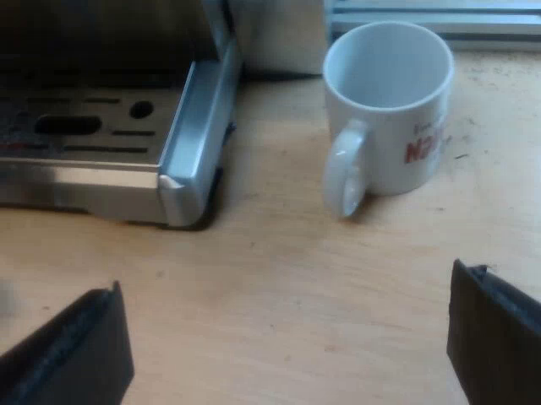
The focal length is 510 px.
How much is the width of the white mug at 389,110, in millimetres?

73 millimetres

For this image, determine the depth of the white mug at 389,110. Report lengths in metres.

0.31 metres

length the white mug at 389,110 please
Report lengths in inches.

5 inches

